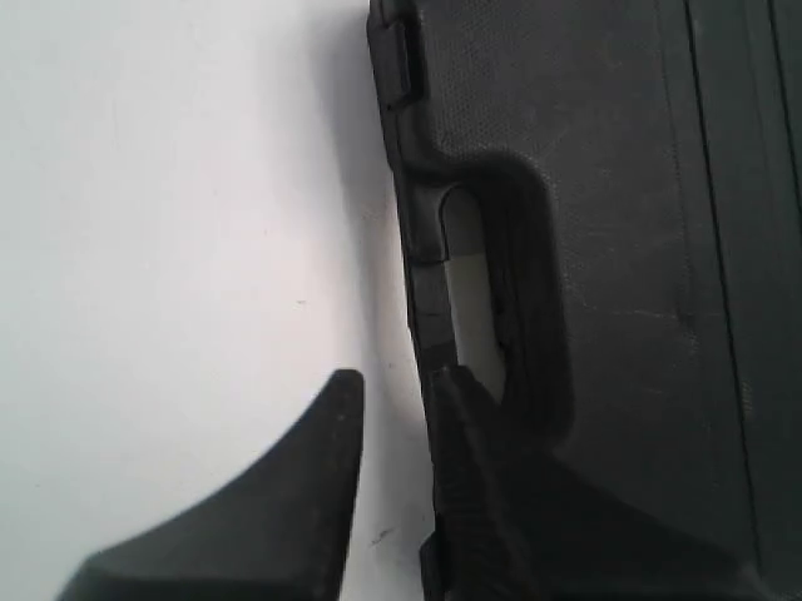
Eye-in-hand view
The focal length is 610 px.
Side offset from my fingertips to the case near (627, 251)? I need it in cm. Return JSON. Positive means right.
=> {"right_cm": 8.2}
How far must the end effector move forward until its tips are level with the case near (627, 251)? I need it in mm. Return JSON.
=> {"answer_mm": 115}
